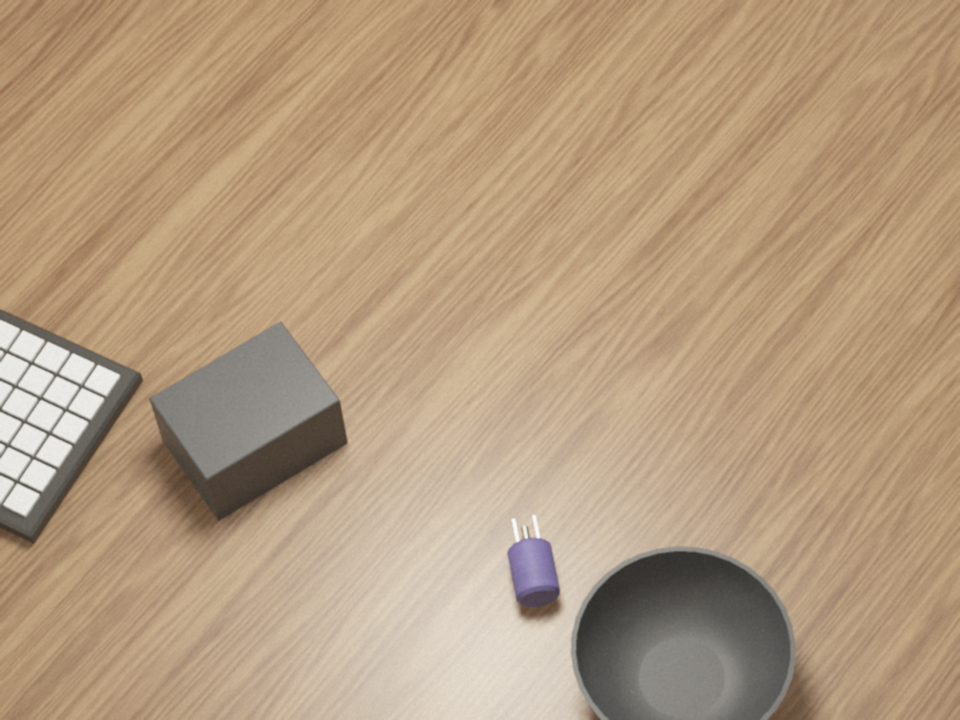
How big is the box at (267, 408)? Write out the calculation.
Actual size ~ 10.5 cm
Edge pixels: (178, 463), (321, 376)
Size in pixels = sqrt((321 - 178)**2 + (463 - 376)**2) = 167 px
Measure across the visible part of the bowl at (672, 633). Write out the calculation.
Actual size ~ 12.9 cm
Edge pixels: (572, 633), (793, 633)
Size in pixels = 793 - 572 = 221 px
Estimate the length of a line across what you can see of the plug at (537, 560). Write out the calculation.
Actual size ~ 2.7 cm
Edge pixels: (509, 566), (553, 557)
Size in pixels = sqrt((553 - 509)**2 + (566 - 557)**2) = 45 px
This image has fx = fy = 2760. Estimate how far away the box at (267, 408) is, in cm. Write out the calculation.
Distance = focal length * actual size / size in pixels = 2760 * 10.5 / 167 = 173.5 cm
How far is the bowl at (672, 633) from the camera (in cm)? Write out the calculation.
Distance = focal length * actual size / size in pixels = 2760 * 12.9 / 221 = 161.1 cm
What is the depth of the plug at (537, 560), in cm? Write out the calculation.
Distance = focal length * actual size / size in pixels = 2760 * 2.7 / 45 = 165.6 cm
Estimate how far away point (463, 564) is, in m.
1.70
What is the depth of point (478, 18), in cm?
190.0
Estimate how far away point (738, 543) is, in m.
1.69
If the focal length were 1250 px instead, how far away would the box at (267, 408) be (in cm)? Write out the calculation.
Distance = focal length * actual size / size in pixels = 1250 * 10.5 / 167 = 78.6 cm
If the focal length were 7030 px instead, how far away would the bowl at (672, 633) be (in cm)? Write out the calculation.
Distance = focal length * actual size / size in pixels = 7030 * 12.9 / 221 = 410.3 cm
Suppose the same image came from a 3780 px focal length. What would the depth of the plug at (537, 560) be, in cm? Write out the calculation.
Distance = focal length * actual size / size in pixels = 3780 * 2.7 / 45 = 226.8 cm
